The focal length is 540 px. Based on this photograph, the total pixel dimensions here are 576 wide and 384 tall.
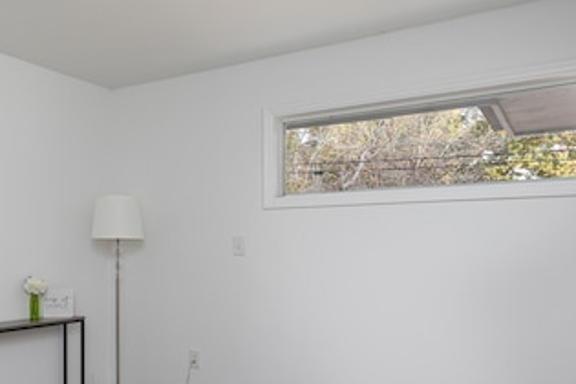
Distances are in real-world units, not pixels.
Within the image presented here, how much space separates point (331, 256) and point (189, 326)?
1141mm

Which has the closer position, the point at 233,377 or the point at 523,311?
the point at 523,311

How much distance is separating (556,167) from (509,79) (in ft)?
1.64

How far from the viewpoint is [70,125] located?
3797 mm

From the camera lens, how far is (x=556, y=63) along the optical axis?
3056 millimetres

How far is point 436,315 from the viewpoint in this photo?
3141 mm

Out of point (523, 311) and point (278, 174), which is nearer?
point (523, 311)

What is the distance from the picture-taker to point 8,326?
9.60 feet

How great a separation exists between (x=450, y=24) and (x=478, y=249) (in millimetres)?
1214

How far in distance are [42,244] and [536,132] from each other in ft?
9.79

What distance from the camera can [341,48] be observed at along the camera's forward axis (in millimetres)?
3533

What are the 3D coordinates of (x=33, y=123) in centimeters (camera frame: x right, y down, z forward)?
(-171, -47, 349)

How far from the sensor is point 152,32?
124 inches

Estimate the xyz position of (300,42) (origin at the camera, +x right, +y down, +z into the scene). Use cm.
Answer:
(4, -88, 349)

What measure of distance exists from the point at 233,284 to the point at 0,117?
186 centimetres

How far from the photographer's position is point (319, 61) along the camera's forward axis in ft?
11.8

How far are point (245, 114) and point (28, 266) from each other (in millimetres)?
1777

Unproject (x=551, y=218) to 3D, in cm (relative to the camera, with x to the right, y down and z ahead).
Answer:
(124, 15, 299)

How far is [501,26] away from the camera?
10.4ft

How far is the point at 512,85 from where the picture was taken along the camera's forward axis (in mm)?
3172
